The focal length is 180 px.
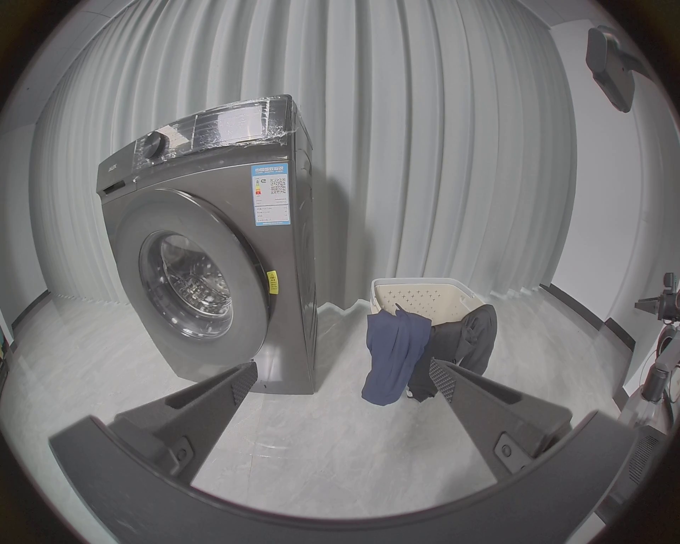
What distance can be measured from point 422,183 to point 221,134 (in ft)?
2.83

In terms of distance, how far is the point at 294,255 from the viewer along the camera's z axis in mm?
358

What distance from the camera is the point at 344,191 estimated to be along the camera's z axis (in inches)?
31.05

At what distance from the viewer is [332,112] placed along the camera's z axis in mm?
672

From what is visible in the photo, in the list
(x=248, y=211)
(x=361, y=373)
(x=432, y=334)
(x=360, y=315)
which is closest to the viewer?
(x=248, y=211)

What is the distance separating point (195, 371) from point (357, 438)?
60.8cm

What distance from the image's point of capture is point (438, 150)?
715 millimetres

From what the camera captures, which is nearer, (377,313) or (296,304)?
(296,304)

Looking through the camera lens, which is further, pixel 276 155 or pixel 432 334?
pixel 432 334

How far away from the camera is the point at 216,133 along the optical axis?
0.24 meters

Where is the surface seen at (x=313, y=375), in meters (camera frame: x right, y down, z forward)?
(-0.090, 0.356, 0.576)

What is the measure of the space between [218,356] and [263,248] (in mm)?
337

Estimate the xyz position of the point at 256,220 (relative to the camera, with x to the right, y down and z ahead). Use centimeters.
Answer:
(-15.4, -9.5, 32.1)

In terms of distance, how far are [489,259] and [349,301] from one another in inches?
39.45

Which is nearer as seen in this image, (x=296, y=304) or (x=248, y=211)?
(x=248, y=211)

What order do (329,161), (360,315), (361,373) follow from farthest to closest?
(360,315)
(329,161)
(361,373)

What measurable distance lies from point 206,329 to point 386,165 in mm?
952

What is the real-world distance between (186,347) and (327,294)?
76.9 cm

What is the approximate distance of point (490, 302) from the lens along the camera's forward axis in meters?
1.12

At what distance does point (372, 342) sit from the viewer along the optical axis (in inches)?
19.50

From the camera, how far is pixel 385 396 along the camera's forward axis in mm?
487

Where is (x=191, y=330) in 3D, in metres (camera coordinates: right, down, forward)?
(-0.420, 0.167, 0.424)

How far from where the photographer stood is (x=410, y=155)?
0.78m
